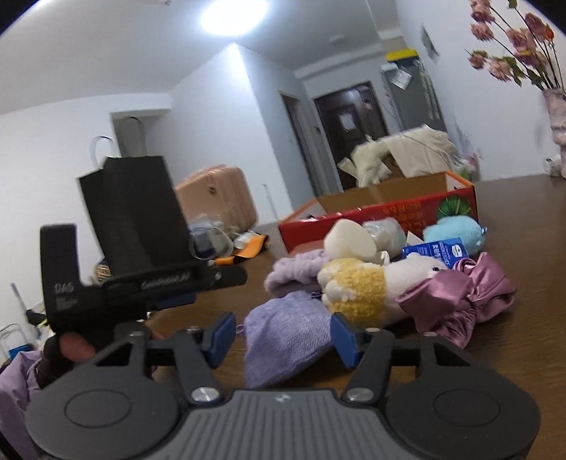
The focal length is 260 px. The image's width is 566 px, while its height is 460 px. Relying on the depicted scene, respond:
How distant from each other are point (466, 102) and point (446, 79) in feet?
1.468

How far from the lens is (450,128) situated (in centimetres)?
208.1

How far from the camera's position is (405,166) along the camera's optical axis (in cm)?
107.5

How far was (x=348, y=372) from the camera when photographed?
0.185m

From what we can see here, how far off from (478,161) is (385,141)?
41.29 inches

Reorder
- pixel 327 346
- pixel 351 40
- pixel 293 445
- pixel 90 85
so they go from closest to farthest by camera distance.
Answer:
pixel 293 445, pixel 327 346, pixel 90 85, pixel 351 40

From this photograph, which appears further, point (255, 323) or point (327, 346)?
point (255, 323)

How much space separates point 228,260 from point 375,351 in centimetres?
51.4

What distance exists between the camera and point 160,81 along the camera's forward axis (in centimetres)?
260.4

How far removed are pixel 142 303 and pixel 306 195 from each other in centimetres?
342.4

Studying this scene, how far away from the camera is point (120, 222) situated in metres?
0.456

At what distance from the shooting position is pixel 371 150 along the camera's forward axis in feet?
3.767

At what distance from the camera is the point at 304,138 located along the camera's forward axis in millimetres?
3949

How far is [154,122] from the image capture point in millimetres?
3255

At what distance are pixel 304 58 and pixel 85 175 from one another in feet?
14.093

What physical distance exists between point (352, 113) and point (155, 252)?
4671 millimetres

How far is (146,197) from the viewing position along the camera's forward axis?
0.527m

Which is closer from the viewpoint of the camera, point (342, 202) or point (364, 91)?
point (342, 202)

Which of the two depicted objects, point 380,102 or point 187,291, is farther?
point 380,102

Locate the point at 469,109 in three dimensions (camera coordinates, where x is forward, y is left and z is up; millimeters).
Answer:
(1276, -1287, 1022)

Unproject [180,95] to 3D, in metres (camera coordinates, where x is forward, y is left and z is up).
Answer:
(2.923, 1.436, 2.208)

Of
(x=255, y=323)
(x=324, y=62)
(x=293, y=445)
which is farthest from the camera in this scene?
(x=324, y=62)

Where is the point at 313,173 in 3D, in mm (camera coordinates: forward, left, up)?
(3981, -456, 1297)
